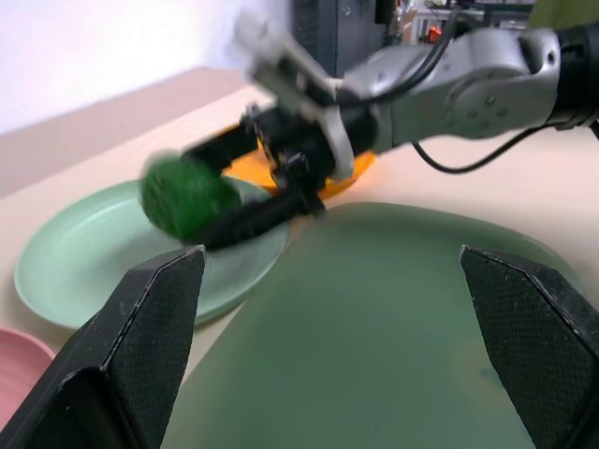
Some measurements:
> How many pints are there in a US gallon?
Eight pints
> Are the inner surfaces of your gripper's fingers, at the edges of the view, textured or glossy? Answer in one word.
Textured
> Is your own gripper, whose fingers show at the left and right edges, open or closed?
Your gripper is open, with a wide gap between its fingers.
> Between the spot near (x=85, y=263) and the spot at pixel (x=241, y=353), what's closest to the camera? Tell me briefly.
Going with the spot at pixel (x=241, y=353).
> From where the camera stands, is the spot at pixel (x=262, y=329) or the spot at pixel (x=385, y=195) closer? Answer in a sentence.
That would be the spot at pixel (x=262, y=329).
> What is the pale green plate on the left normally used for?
Serving or holding food
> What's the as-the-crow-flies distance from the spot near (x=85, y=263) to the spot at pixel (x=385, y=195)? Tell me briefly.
0.270 m or so.
